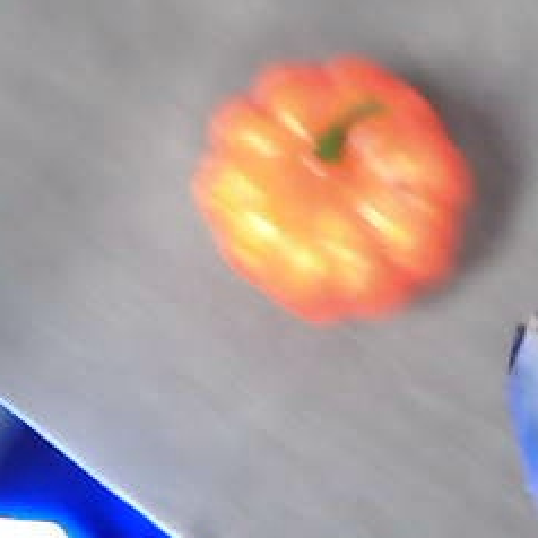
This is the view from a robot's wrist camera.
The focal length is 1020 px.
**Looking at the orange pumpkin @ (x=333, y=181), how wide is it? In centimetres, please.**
7.5cm

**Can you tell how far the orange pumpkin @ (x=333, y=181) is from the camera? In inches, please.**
11.7in

